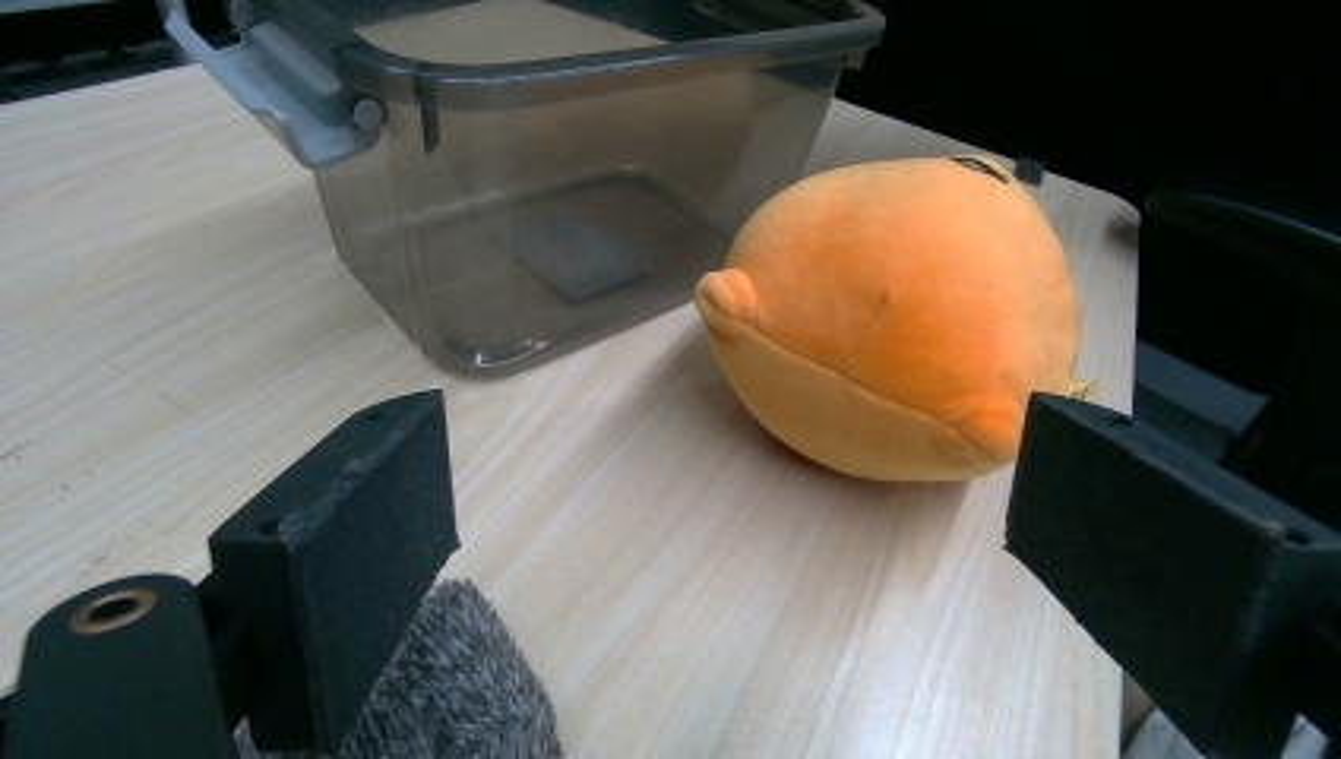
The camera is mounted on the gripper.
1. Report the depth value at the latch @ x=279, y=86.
approx. 0.199 metres
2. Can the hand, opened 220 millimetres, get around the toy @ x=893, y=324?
yes
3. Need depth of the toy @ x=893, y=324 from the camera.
approx. 0.207 metres
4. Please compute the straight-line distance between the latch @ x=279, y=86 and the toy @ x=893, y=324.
approx. 0.194 metres
